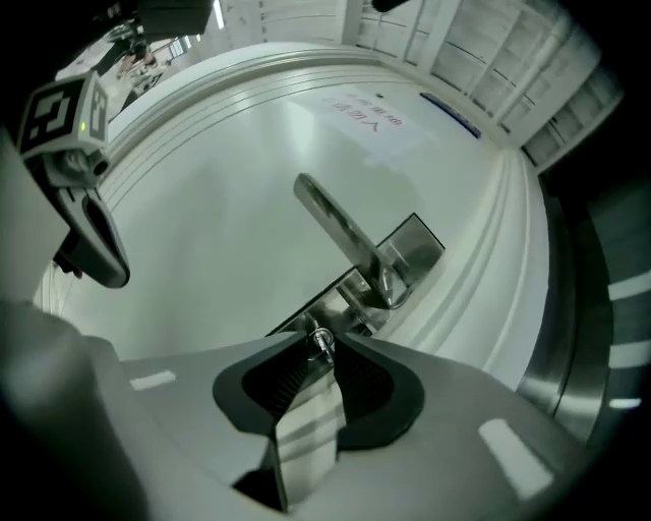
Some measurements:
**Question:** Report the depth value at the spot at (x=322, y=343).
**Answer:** 152 millimetres

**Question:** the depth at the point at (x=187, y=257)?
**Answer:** 169 millimetres

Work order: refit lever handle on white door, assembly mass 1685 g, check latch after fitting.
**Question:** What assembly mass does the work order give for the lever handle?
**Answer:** 1685 g

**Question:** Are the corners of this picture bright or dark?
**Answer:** The corners are dark, with black areas around the wide-angle view.

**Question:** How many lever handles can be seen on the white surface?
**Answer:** There is one lever handle.

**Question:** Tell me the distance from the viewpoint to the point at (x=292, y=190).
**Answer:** 204 millimetres

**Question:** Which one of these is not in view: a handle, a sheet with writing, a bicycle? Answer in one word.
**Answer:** Bicycle

